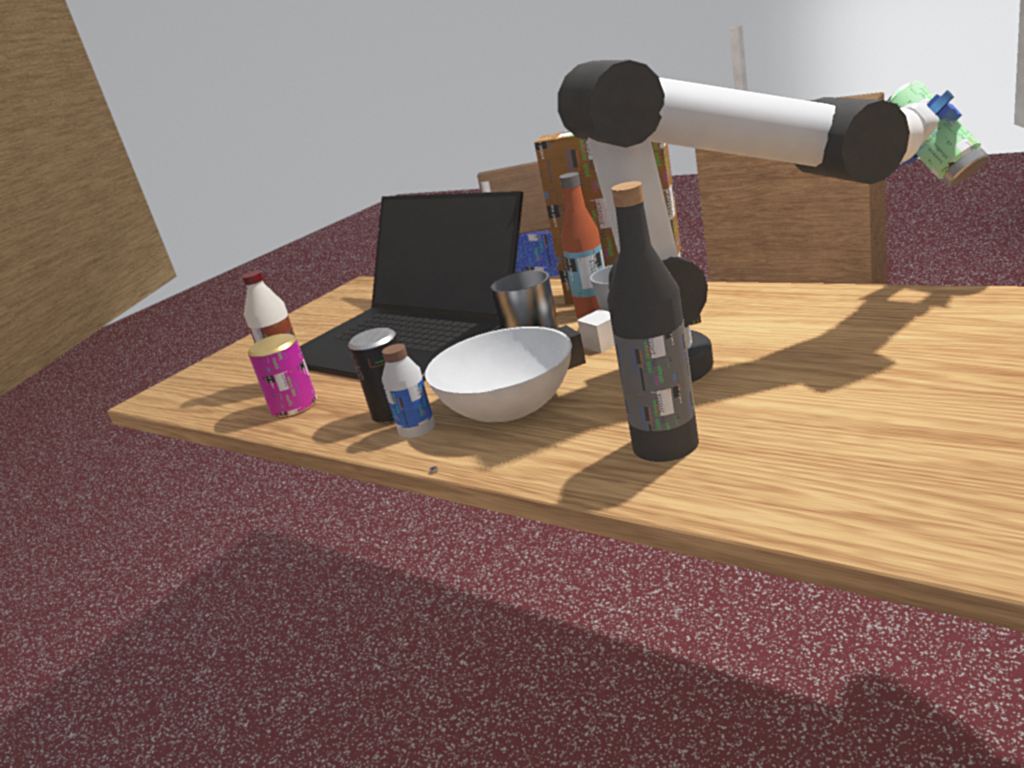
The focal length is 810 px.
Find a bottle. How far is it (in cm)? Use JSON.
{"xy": [649, 339], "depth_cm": 83.7}
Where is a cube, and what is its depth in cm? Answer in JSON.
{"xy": [596, 331], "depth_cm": 118.6}
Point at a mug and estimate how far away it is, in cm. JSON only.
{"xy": [525, 301], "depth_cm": 120.3}
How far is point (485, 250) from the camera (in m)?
1.40
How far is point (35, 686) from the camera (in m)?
2.12
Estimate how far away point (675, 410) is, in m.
0.87
